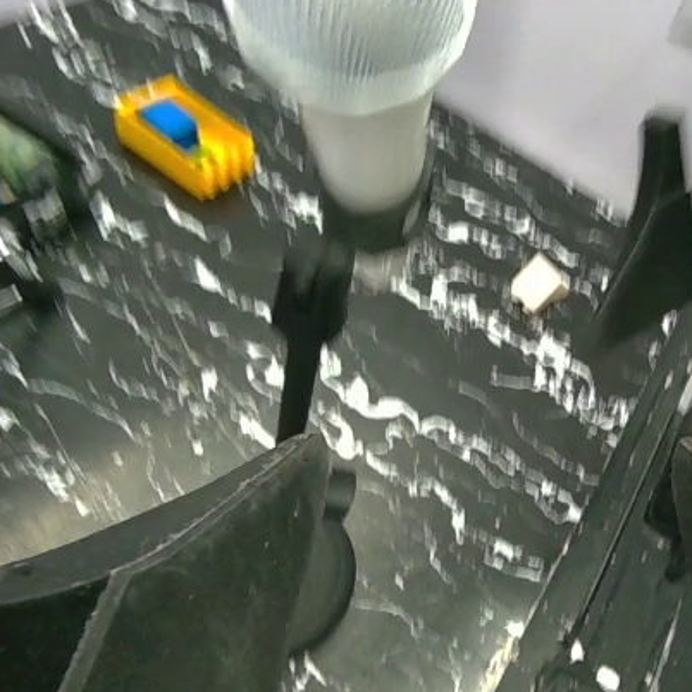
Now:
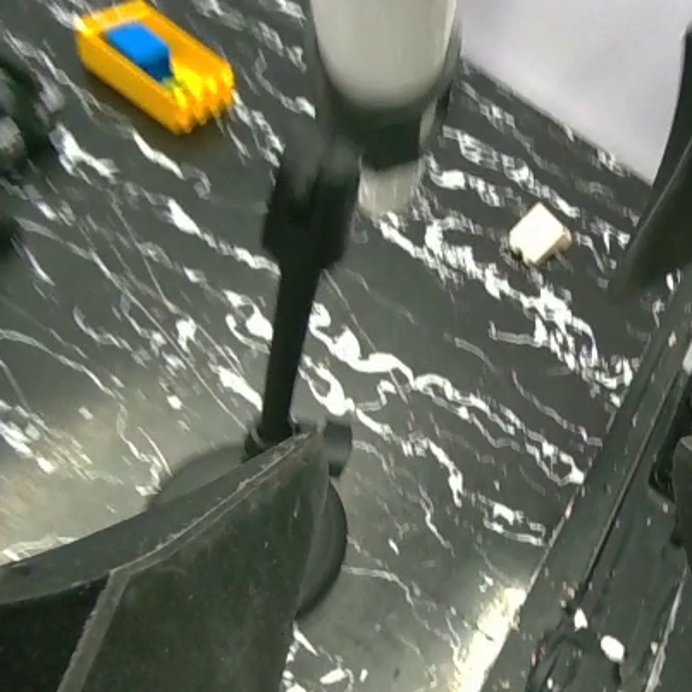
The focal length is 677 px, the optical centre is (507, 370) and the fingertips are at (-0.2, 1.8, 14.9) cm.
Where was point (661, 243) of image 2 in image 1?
[629, 305]
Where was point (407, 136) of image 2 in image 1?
[392, 232]
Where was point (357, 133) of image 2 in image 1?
[348, 236]
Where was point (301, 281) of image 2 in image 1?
[306, 352]
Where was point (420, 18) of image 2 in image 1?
[400, 147]
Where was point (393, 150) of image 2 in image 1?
[382, 241]
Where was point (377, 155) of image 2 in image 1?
[369, 246]
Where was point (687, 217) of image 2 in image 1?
[652, 281]
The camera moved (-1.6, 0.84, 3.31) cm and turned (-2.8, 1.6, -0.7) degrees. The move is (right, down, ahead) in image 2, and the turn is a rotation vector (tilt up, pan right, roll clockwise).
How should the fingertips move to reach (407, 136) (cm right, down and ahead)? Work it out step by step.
Same point in image 1: (392, 232)
Lens distortion: small
With the camera's turn undone = (392, 232) rotated by (2.8, -1.6, 0.7) degrees = (373, 195)
Parallax in y = 195 − 136 = 59 px
Pixels from centre = 195 − 370 = -175 px
Depth = (focal length × move down − pixels from centre × move ahead) / parallax = (677 × 0.84 − (-175) × 3.31) / 59 = (568.68 − (-579.25)) / 59 = 1147.93 / 59 = 19.5 cm
Right of the camera = (x − centre x) × depth / focal length = (407 − 507) × 19.5 / 677 = -2.9 cm
Down from the camera = (y − centre y) × depth / focal length = (136 − 370) × 19.5 / 677 = -6.7 cm
Offset = (right, down, depth) − fingertips = (-2.9, -6.7, 19.5) − (-0.2, 1.8, 14.9) = (-2.7, -8.5, 4.6) cm
Would closing now pinch that exact spot? no
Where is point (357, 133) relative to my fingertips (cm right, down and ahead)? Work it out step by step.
Same point in image 1: (348, 236)
Lens distortion: small
With the camera's turn undone = (348, 236) rotated by (2.8, -1.6, 0.7) degrees = (328, 198)
Parallax in y = 198 − 133 = 65 px
Pixels from centre = 198 − 370 = -172 px
Depth = (focal length × move down − pixels from centre × move ahead) / parallax = (677 × 0.84 − (-172) × 3.31) / 65 = (568.68 − (-569.32)) / 65 = 1138 / 65 = 17.5 cm
Right of the camera = (x − centre x) × depth / focal length = (357 − 507) × 17.5 / 677 = -3.9 cm
Down from the camera = (y − centre y) × depth / focal length = (133 − 370) × 17.5 / 677 = -6.1 cm
Offset = (right, down, depth) − fingertips = (-3.9, -6.1, 17.5) − (-0.2, 1.8, 14.9) = (-3.7, -7.9, 2.6) cm
Would closing now pinch that exact spot? no
